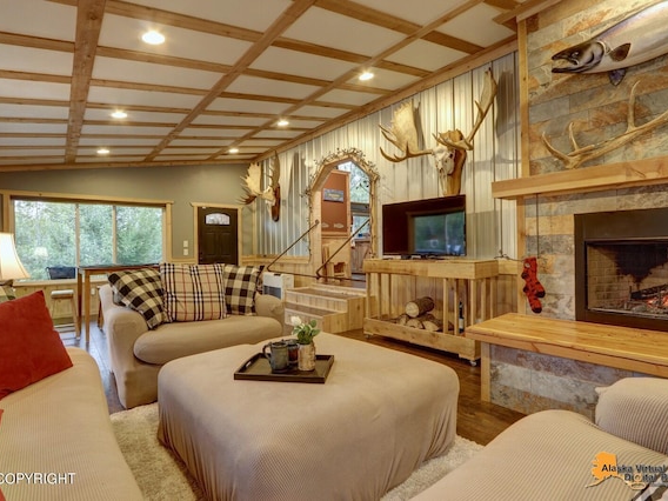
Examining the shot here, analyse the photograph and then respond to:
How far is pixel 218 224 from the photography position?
781 cm

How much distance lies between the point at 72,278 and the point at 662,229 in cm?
766

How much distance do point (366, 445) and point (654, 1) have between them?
3.06 metres

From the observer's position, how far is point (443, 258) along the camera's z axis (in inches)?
161

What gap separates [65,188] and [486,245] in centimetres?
667

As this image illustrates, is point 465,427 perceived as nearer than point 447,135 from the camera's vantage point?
Yes

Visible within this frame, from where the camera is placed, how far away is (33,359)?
1.74 m

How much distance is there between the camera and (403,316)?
167 inches

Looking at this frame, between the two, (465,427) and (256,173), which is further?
(256,173)

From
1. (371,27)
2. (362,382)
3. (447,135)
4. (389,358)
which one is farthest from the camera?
(447,135)

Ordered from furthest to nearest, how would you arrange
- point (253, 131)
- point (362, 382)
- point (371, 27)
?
point (253, 131), point (371, 27), point (362, 382)

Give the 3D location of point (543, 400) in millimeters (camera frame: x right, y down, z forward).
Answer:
(1354, 968, 2436)

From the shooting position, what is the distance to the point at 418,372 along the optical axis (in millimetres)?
1889

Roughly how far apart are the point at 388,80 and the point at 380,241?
200 cm

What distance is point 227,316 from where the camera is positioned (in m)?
3.22

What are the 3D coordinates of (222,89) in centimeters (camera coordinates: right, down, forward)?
(-122, -176, 405)

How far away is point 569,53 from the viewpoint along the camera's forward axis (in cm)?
262

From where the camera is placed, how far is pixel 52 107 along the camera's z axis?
3785 millimetres

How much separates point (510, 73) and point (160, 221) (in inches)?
252

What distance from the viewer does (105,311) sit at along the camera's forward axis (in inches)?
116

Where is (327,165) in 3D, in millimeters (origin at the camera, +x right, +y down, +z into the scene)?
(-109, -1399, 6097)

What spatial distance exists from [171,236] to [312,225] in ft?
9.62

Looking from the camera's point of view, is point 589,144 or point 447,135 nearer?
point 589,144
